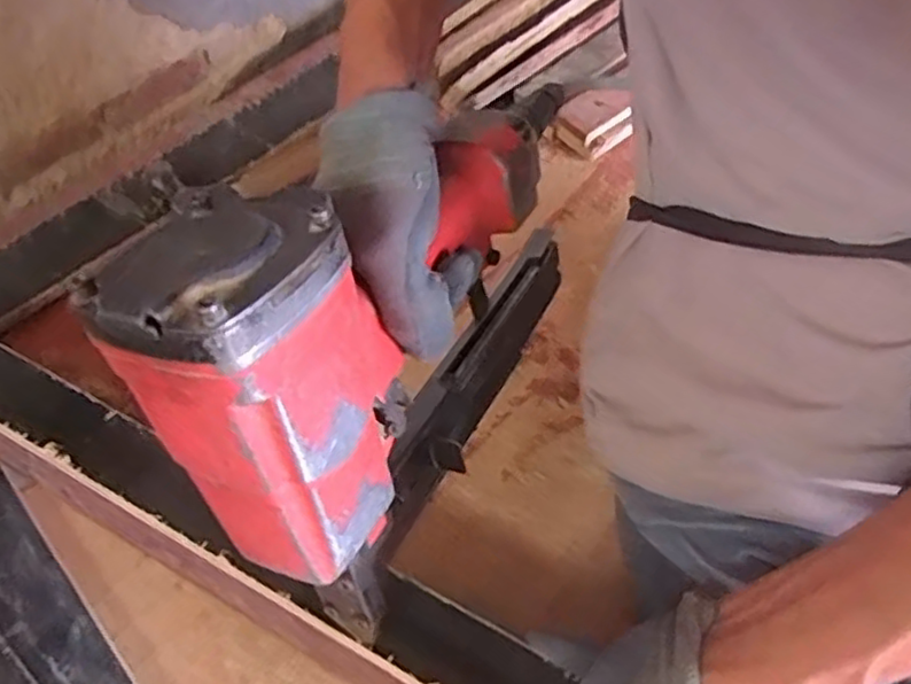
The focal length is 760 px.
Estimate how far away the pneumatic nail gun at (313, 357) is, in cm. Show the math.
Edges: (562, 87), (362, 641)
Actual span ≈ 29.7 cm
Span in pixels = √((562 − 362)² + (641 − 87)²) = 589 px
Distance = focal length × actual span ÷ span in pixels = 760 × 29.7 ÷ 589 = 38.3 cm
